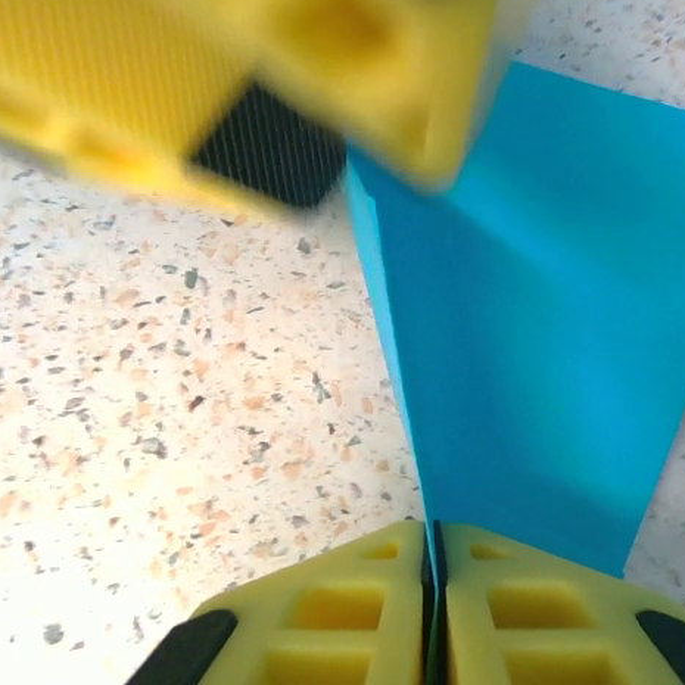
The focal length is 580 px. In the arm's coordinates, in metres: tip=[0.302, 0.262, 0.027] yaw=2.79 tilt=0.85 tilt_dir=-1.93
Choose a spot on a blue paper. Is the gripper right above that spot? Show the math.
Blue paper: pixel (570, 317)
Spot straight below the gripper: (433, 555)
Gap right in the picture ≈ 0.029 m
Gap up in the picture ≈ 0.048 m
Picture right, in the arm's axes = (cos(yaw), sin(yaw)) = (cos(2.79), sin(2.79)) = (-0.939, 0.344)
Picture up, in the arm's axes = (-sin(yaw), cos(yaw)) = (-0.344, -0.939)
Move = gap right × picture right + gap up × picture up = 0.029 × (-0.939, 0.344) + 0.048 × (-0.344, -0.939) = (-0.044, -0.035) m
Goal = tip + move = (0.302, 0.262) + (-0.044, -0.035) = (0.258, 0.227) m
Length of the move = √((-0.044)² + (-0.035)²) = 0.056 m
Lined up (within 0.02 m)? 0.056 ≥ 0.02, so no
